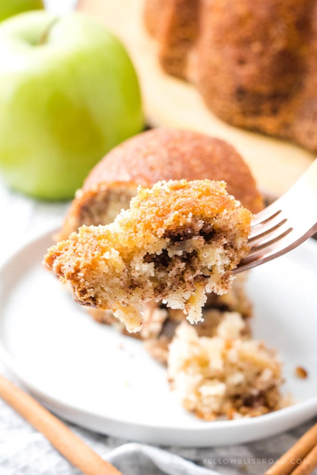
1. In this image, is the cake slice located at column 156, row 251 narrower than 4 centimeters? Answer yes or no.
no
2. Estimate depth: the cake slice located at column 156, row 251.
27 centimeters
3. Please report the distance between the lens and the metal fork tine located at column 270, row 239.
29 centimeters
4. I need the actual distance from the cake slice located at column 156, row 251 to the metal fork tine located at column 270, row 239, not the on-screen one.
4 centimeters
